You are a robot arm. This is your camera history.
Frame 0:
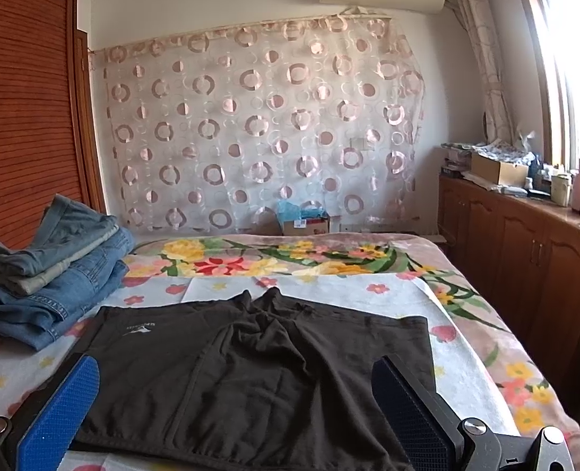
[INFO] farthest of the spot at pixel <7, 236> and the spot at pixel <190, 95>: The spot at pixel <190, 95>
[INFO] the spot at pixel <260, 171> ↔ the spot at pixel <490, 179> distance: 1.37 meters
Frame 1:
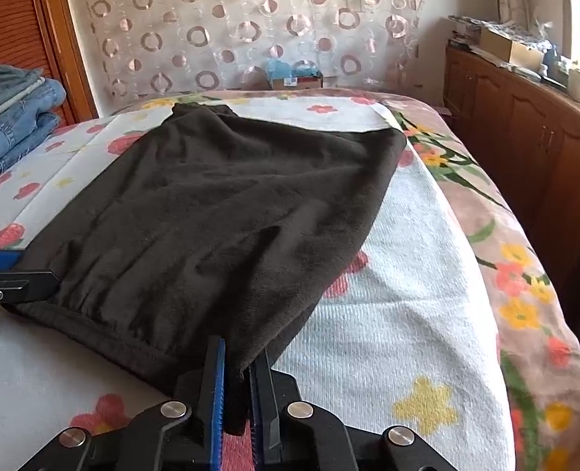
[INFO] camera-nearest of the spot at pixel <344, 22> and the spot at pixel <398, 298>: The spot at pixel <398, 298>
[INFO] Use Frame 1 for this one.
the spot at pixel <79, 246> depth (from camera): 0.18 meters
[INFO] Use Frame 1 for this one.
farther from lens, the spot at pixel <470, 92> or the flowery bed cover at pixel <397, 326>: The spot at pixel <470, 92>
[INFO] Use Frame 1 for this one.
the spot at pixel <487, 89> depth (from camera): 1.39 meters
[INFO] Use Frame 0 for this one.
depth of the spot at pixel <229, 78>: 1.94 meters
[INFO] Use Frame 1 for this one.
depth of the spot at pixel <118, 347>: 0.13 meters
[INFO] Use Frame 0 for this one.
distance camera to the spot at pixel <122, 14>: 1.85 meters
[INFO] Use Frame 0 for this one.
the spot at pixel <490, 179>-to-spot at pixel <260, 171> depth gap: 0.49 meters
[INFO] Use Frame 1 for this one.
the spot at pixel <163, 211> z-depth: 0.21 meters
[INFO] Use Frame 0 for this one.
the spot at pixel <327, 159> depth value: 2.04 meters
